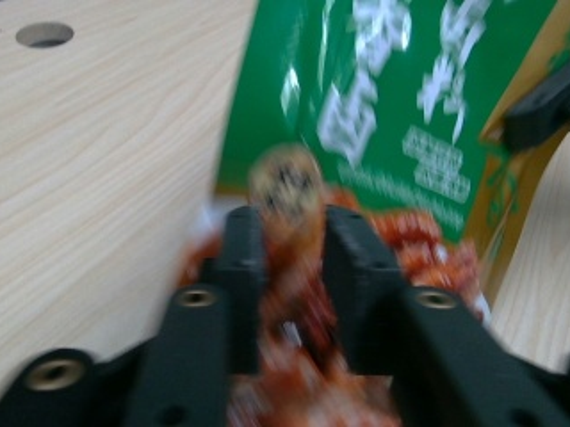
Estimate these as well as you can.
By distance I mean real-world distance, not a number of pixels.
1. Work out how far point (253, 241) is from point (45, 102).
28 centimeters
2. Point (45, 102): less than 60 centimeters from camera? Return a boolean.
True
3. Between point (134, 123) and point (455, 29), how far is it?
22 centimeters
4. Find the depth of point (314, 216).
11 centimeters
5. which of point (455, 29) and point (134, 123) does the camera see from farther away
Point (134, 123)
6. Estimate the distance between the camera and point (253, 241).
9 centimeters
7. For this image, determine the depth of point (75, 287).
20 centimeters
